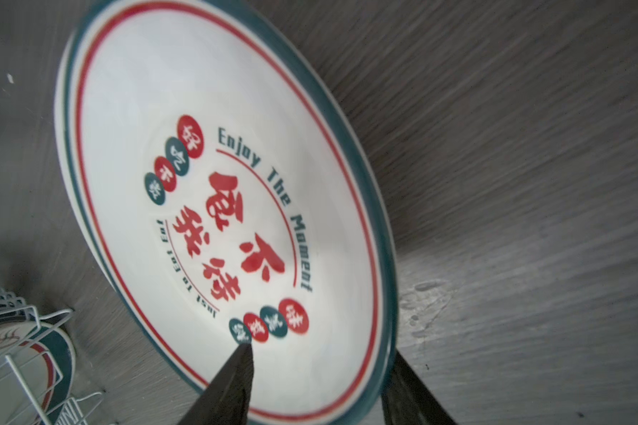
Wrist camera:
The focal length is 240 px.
### Let me know the depth of the plate near (225, 197). A rough figure will do.
~5 in

### Verify: TCP axis passes within 2 in of the plate near (225, 197). (yes/no)
no

